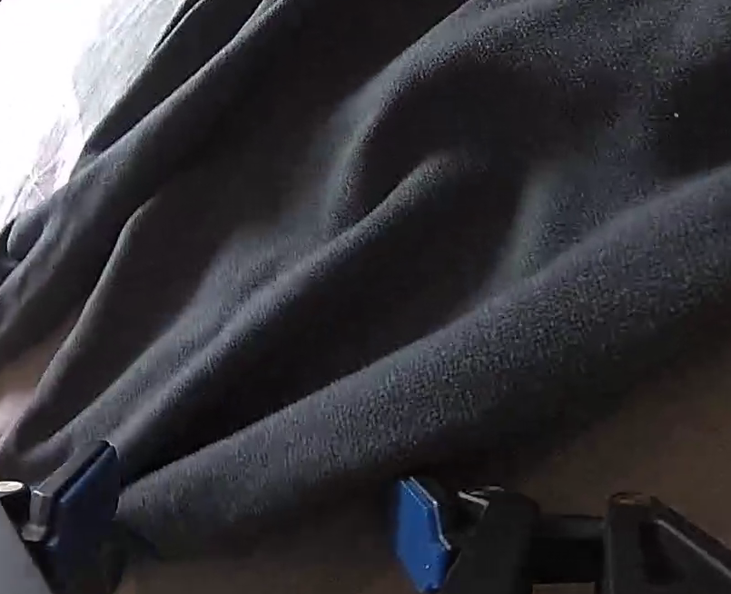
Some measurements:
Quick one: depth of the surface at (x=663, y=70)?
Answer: 128mm
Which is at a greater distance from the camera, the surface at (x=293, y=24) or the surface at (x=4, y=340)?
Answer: the surface at (x=4, y=340)
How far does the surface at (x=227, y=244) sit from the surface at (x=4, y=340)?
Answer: 197mm
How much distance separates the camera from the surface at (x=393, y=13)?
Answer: 204mm
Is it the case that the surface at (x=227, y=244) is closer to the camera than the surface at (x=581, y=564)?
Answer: no
